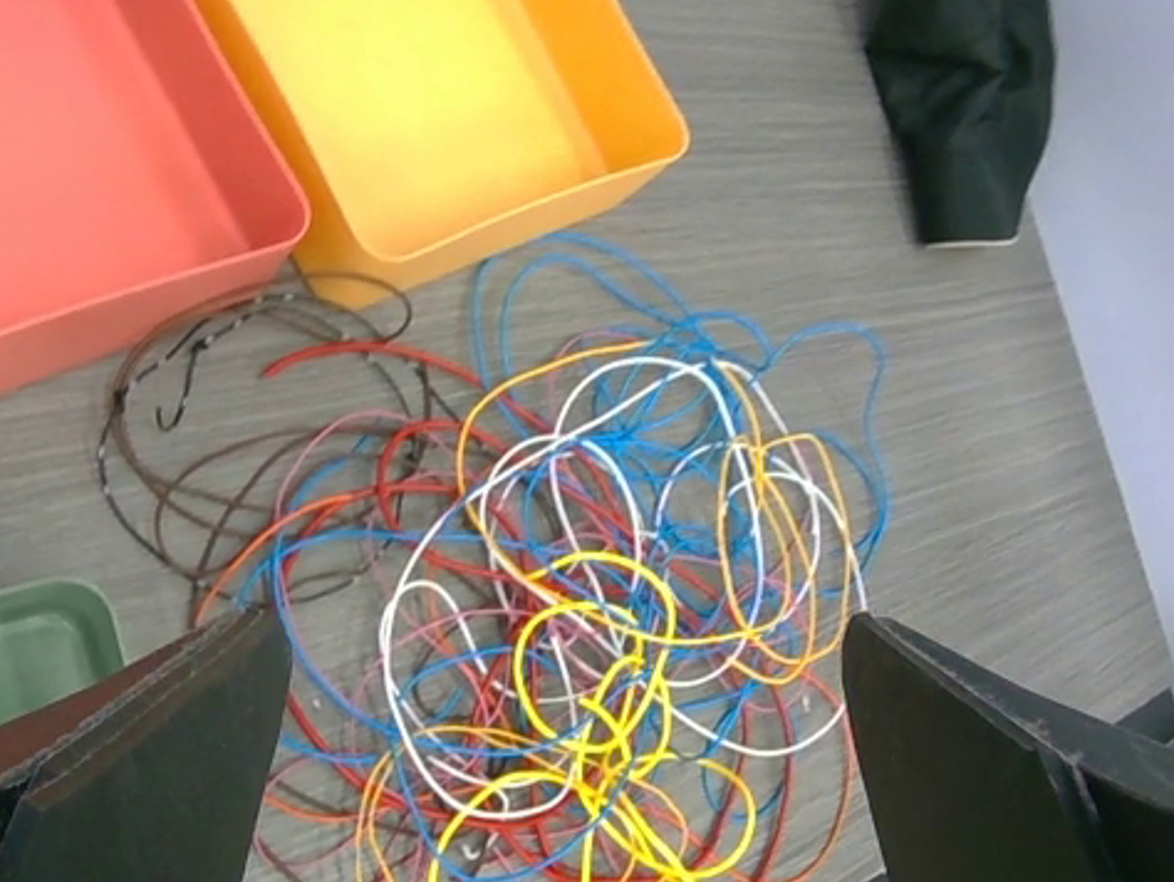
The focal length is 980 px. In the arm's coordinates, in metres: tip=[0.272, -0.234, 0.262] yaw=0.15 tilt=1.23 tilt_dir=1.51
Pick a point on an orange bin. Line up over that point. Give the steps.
Orange bin: pixel (459, 90)
Going straight down, the gripper lands at: (217, 736)
Offset right in the image ~ 0.075 m
Offset up in the image ~ 0.298 m
Image right, in the arm's axes = (cos(yaw), sin(yaw)) = (cos(0.15), sin(0.15)) = (0.989, 0.149)
Image up, in the arm's axes = (-sin(yaw), cos(yaw)) = (-0.149, 0.989)
Move = offset right * image right + offset up * image up = 0.075 * (0.989, 0.149) + 0.298 * (-0.149, 0.989) = (0.030, 0.306) m
Goal = tip + move = (0.272, -0.234) + (0.030, 0.306) = (0.302, 0.072) m
Length of the move = sqrt(0.030**2 + 0.306**2) = 0.307 m
Lined up before the move (within 0.02 m)? 0.307 >= 0.02, so no
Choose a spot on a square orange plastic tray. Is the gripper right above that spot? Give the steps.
Square orange plastic tray: pixel (40, 169)
Going straight down, the gripper lands at: (217, 736)
Offset right in the image ~ -0.086 m
Offset up in the image ~ 0.197 m
Image right, in the arm's axes = (cos(yaw), sin(yaw)) = (cos(0.15), sin(0.15)) = (0.989, 0.149)
Image up, in the arm's axes = (-sin(yaw), cos(yaw)) = (-0.149, 0.989)
Move = offset right * image right + offset up * image up = -0.086 * (0.989, 0.149) + 0.197 * (-0.149, 0.989) = (-0.114, 0.182) m
Goal = tip + move = (0.272, -0.234) + (-0.114, 0.182) = (0.158, -0.052) m
Length of the move = sqrt((-0.114)**2 + 0.182**2) = 0.215 m
Lined up (within 0.02 m)? 0.215 >= 0.02, so no
